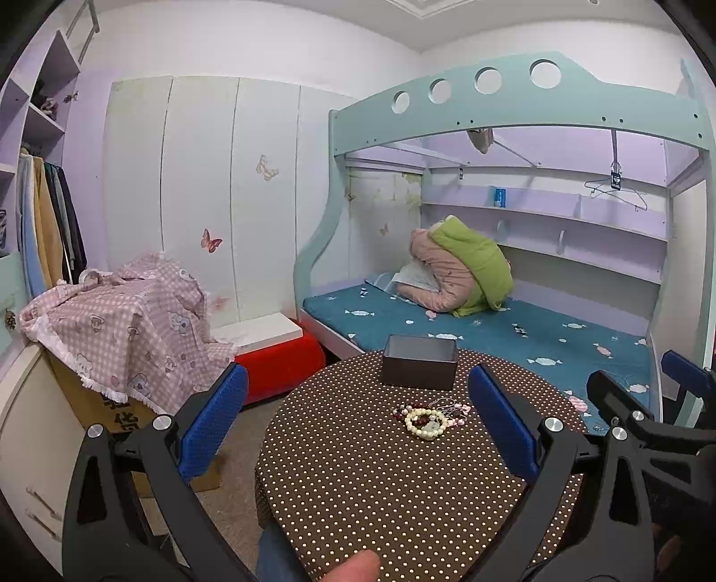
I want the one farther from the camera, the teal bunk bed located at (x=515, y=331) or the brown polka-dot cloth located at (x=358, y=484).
teal bunk bed

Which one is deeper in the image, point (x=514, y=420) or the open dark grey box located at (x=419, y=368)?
open dark grey box located at (x=419, y=368)

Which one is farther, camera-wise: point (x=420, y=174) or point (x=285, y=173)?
point (x=420, y=174)

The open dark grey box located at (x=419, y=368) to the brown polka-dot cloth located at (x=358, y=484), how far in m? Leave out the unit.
0.25

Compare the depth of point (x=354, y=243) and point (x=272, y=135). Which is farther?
point (x=354, y=243)

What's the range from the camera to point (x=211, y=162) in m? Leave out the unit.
1.21

